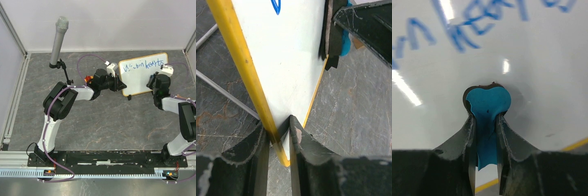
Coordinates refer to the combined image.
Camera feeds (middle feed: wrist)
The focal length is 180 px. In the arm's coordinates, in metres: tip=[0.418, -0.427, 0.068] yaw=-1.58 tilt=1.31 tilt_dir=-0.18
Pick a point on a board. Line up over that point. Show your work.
Board: pixel (285, 69)
Spot straight below the gripper: (278, 120)
Offset right in the picture ≈ -0.022 m (measured in the arm's xy plane; from this camera angle, the point appears right of the landing spot)
Offset up in the picture ≈ 0.020 m
Picture right, in the arm's axes = (cos(yaw), sin(yaw)) = (cos(-1.58), sin(-1.58)) = (-0.009, -1.000)
Picture up, in the arm's axes = (-sin(yaw), cos(yaw)) = (1.000, -0.009)
Move = offset right × picture right + offset up × picture up = -0.022 × (-0.009, -1.000) + 0.020 × (1.000, -0.009) = (0.020, 0.022) m
Goal = tip + move = (0.418, -0.427) + (0.020, 0.022) = (0.438, -0.405) m
Length of the move = √(0.020² + 0.022²) = 0.030 m
Already lined up (within 0.02 m)? 0.030 ≥ 0.02, so no
